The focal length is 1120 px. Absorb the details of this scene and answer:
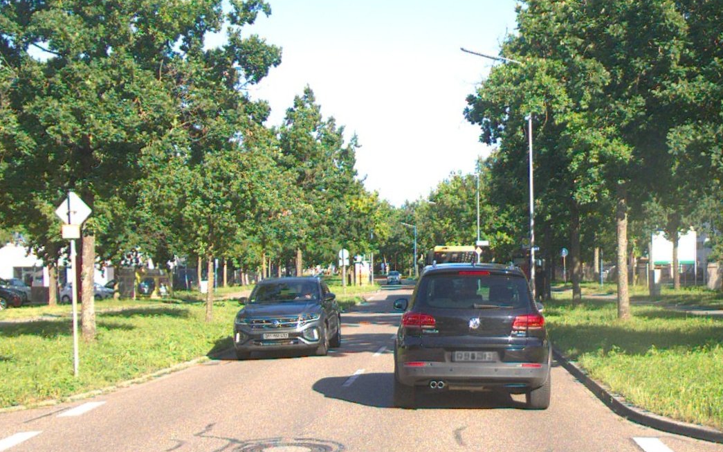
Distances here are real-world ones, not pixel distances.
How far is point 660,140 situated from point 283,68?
10.2 metres

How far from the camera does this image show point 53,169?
24.9 metres

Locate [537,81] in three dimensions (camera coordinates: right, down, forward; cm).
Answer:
(434, -341, 2745)

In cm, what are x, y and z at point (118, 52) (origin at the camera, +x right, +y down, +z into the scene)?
(-530, -364, 2565)

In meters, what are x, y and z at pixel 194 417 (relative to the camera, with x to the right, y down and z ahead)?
(-1.89, 2.08, 12.96)

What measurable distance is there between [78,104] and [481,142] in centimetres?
2235

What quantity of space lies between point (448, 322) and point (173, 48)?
14776 millimetres

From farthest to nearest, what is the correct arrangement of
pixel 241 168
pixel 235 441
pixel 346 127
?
pixel 346 127 → pixel 241 168 → pixel 235 441

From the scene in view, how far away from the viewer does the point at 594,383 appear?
15.8 meters

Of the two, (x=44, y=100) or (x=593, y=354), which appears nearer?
(x=593, y=354)

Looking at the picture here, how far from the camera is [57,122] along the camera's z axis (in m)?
22.6

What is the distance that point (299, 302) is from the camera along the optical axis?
23.4 meters

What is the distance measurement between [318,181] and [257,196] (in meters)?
19.4

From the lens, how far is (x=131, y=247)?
63.5 m

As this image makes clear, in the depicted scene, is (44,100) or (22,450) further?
(44,100)

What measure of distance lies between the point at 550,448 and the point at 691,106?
7.69 m

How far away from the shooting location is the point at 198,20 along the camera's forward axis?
2488cm

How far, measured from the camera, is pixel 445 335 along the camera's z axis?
39.7 ft

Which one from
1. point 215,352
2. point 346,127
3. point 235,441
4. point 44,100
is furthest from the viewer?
point 346,127

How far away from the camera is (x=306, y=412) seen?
41.6 feet

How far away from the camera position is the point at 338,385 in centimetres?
1598

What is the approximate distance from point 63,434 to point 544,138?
31.4 meters

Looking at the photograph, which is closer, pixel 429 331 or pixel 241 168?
pixel 429 331
